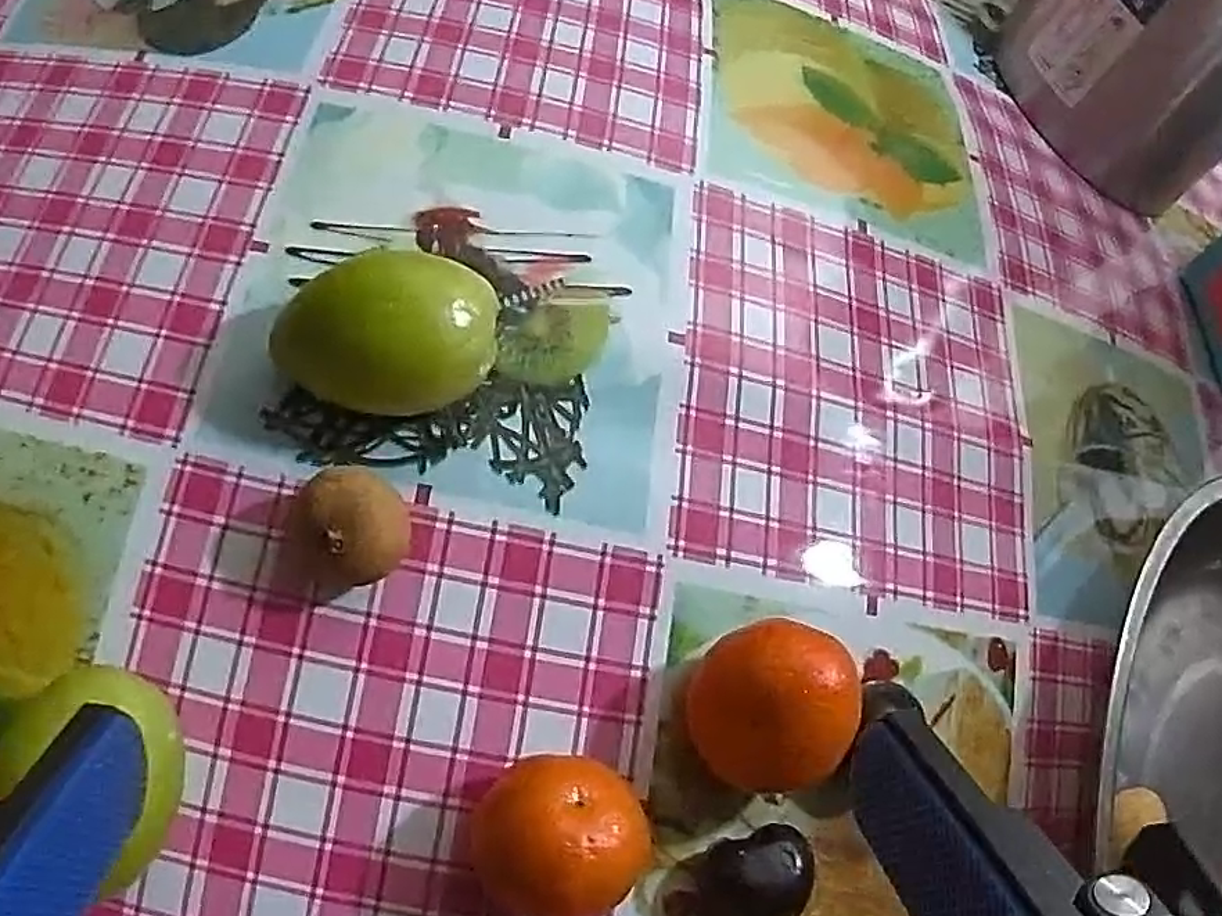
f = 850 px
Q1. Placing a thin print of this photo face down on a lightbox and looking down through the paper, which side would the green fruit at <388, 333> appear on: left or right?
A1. right

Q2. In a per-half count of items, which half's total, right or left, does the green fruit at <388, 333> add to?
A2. left

